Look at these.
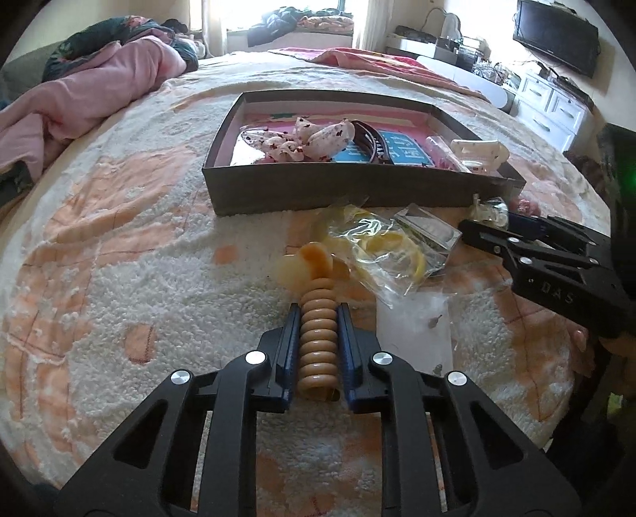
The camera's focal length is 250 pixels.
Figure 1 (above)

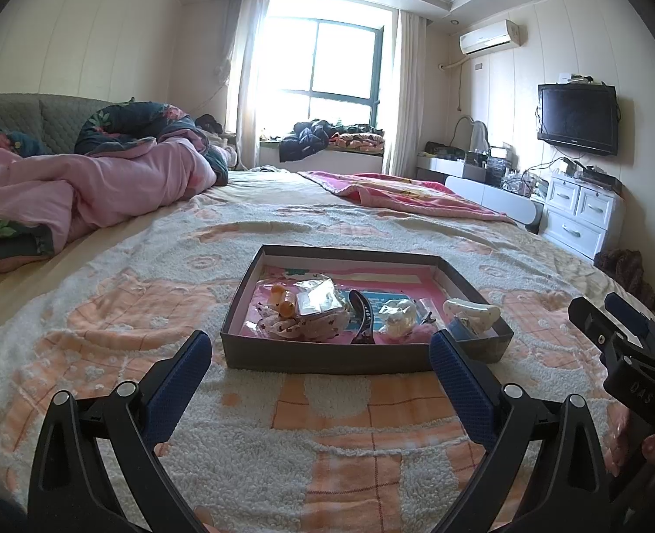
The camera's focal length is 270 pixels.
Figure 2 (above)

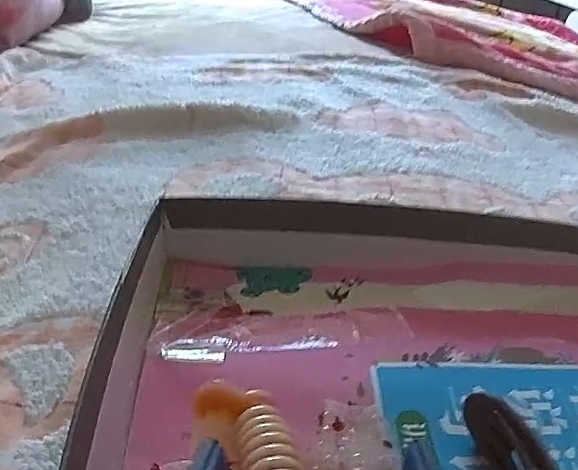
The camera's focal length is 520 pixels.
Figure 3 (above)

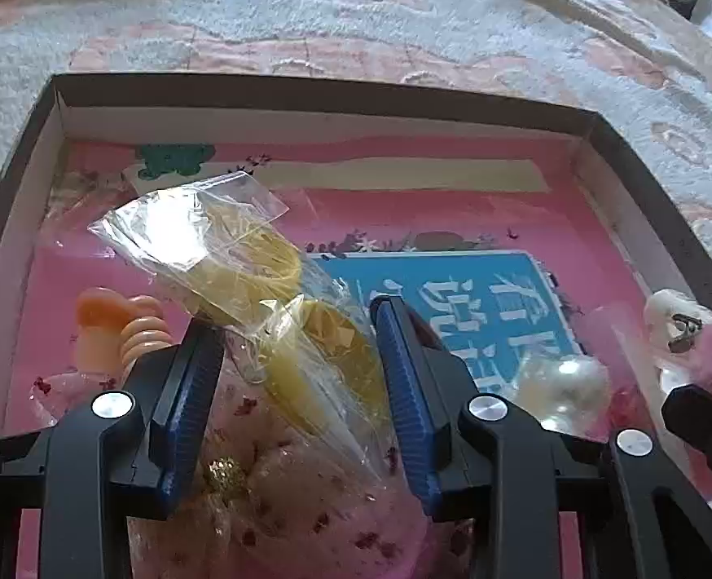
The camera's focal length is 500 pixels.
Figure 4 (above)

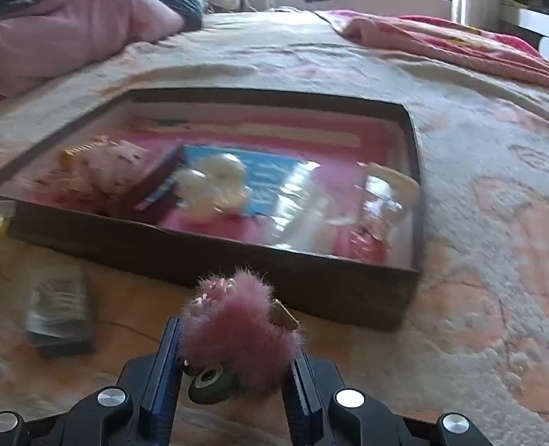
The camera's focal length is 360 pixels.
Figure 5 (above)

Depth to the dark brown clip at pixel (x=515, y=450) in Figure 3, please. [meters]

0.149 metres

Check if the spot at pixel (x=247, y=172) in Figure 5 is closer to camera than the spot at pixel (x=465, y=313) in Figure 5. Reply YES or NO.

NO

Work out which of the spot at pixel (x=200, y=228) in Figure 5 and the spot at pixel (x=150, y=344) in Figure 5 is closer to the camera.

the spot at pixel (x=150, y=344) in Figure 5

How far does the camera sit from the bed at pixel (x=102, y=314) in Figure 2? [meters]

0.257 metres

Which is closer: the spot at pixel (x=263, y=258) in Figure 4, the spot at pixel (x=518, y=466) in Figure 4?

the spot at pixel (x=518, y=466) in Figure 4

